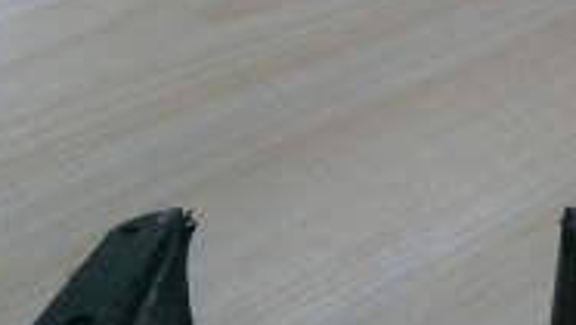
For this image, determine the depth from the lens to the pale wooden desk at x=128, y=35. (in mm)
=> I'd say 209 millimetres.
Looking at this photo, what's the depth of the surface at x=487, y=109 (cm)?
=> Its depth is about 21 centimetres.
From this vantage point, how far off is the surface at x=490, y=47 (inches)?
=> 9 inches from the camera.
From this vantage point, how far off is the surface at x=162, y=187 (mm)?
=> 181 millimetres.
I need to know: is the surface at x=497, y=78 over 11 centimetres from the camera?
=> yep
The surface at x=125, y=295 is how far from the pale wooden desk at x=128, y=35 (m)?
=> About 0.15 metres.
